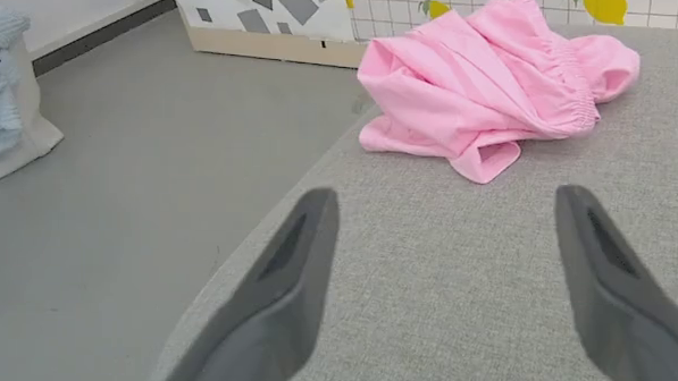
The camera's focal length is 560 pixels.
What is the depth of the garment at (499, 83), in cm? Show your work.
Physical size: about 20.3 cm
Opposite edges: (360, 138), (615, 39)
Size in pixels = sqrt((615 - 360)^2 + (138 - 39)^2) = 274 px
Depth = focal length * physical size / size in pixels = 560 * 20.3 / 274 = 41.5 cm
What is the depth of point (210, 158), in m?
1.174
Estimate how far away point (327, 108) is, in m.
1.275
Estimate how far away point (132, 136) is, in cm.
129.3
